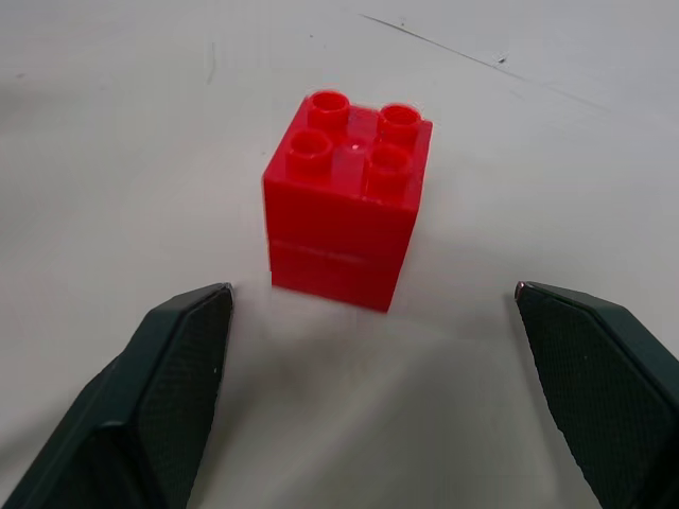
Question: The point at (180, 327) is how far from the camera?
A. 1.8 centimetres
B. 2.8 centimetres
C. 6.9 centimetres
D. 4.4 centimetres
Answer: C

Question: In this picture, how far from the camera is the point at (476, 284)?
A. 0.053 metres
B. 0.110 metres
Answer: B

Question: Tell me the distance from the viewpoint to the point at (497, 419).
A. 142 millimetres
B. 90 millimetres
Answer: B

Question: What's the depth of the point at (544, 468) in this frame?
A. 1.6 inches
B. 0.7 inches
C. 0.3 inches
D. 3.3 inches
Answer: D

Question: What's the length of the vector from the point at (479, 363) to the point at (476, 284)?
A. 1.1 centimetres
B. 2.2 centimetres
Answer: B

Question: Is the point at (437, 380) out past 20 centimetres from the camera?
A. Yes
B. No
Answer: B

